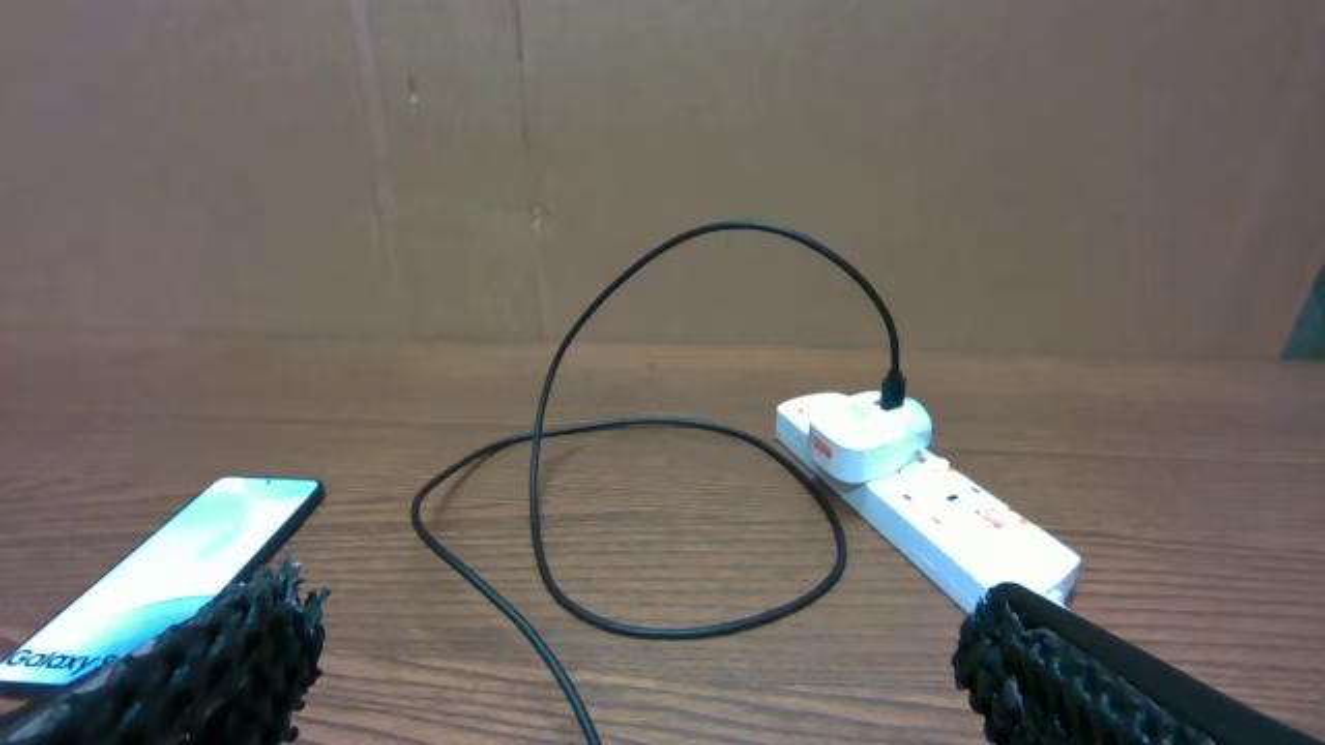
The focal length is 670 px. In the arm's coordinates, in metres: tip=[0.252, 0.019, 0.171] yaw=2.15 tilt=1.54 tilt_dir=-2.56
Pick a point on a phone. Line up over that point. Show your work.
Phone: pixel (222, 537)
Spot straight below the gripper: below the picture
Gap right in the picture ≈ -0.252 m
Gap up in the picture ≈ 0.226 m
Picture right, in the arm's axes = (cos(yaw), sin(yaw)) = (cos(2.15), sin(2.15)) = (-0.547, 0.837)
Picture up, in the arm's axes = (-sin(yaw), cos(yaw)) = (-0.837, -0.547)
Move = gap right · picture right + gap up · picture up = -0.252 · (-0.547, 0.837) + 0.226 · (-0.837, -0.547) = (-0.051, -0.335) m
Target = tip + move = (0.252, 0.019) + (-0.051, -0.335) = (0.201, -0.316) m
Length of the move = √((-0.051)² + (-0.335)²) = 0.339 m
Lined up before moving (within 0.02 m)? 0.339 ≥ 0.02, so no
